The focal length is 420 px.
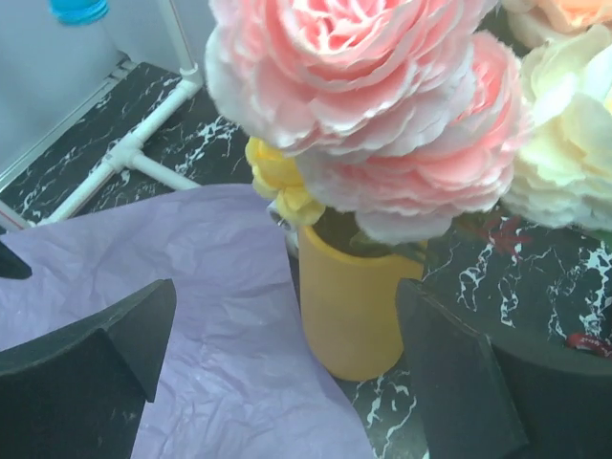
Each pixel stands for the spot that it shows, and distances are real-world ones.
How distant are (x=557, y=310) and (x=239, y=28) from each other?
0.538m

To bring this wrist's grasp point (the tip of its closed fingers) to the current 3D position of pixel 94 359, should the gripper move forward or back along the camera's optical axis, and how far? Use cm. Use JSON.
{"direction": "back", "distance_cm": 6.3}

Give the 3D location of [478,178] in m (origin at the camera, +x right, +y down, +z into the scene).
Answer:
(0.057, -0.017, 0.139)

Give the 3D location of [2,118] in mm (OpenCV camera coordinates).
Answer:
(-552, -202, 726)

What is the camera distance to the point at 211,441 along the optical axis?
1.514 ft

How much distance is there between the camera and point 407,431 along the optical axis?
0.457m

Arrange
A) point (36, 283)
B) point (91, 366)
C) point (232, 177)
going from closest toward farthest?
point (91, 366) < point (36, 283) < point (232, 177)

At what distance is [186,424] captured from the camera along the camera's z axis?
0.471 m

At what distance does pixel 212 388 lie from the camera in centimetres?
48.6

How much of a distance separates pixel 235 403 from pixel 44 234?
1.165 ft

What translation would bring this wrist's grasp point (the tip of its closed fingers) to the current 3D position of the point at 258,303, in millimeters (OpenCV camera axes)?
(-43, 68, 337)

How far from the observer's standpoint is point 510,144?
0.137m

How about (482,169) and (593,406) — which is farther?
(482,169)

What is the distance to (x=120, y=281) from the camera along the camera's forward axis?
55.8 cm

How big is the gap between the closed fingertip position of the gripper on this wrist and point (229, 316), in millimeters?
364

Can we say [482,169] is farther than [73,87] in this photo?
No

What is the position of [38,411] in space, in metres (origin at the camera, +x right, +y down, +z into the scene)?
(-0.045, 0.031, 0.067)

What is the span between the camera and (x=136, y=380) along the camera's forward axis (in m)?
0.110

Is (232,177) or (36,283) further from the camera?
(232,177)

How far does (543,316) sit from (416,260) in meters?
0.330

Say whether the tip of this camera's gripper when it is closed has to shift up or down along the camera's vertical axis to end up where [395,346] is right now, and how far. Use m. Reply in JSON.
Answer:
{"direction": "down", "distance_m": 0.096}

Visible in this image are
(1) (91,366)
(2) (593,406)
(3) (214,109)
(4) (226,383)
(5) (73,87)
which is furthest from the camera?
(5) (73,87)

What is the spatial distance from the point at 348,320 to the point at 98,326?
0.848 feet

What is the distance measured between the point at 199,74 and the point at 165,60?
0.107 meters

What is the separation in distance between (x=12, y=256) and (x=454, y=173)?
37.0cm

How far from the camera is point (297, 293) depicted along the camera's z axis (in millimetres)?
489

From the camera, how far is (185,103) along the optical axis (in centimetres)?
74.8
